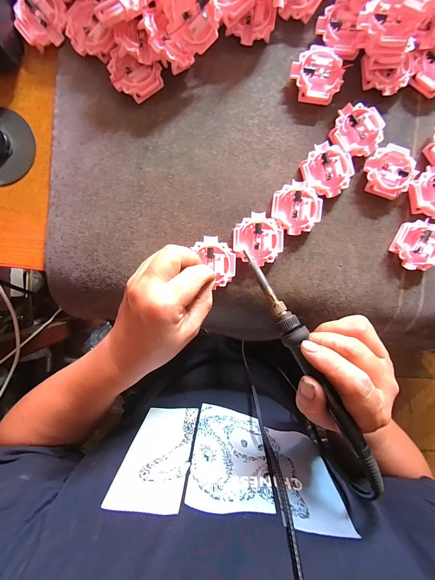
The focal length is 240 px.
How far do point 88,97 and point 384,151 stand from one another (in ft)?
1.057

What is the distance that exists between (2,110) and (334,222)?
0.385 metres

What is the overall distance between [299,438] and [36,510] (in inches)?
10.64

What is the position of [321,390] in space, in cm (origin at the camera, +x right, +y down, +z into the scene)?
(7.7, 7.5, 18.1)

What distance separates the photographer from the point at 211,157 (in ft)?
0.877

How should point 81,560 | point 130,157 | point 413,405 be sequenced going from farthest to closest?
point 413,405
point 130,157
point 81,560

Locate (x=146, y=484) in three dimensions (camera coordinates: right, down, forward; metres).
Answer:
(-0.062, 0.172, 0.215)

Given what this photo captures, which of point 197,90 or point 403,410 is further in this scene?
point 403,410

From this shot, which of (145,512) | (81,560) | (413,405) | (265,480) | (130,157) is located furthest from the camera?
(413,405)

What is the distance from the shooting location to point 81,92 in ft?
0.862

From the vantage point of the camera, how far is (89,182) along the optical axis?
0.868ft

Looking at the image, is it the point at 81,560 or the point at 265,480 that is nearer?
the point at 81,560

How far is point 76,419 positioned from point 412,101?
20.10 inches

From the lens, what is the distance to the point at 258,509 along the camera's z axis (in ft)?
0.674

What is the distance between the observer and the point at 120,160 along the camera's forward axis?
26.5 centimetres

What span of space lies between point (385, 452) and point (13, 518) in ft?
1.199

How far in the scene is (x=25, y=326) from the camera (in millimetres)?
547

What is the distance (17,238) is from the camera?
26.7cm

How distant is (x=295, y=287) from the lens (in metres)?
0.275

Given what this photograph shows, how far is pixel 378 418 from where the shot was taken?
0.584 feet

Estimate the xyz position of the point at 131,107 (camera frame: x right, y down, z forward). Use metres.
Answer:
(-0.093, -0.198, 0.265)

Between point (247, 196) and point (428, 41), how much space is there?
246 mm
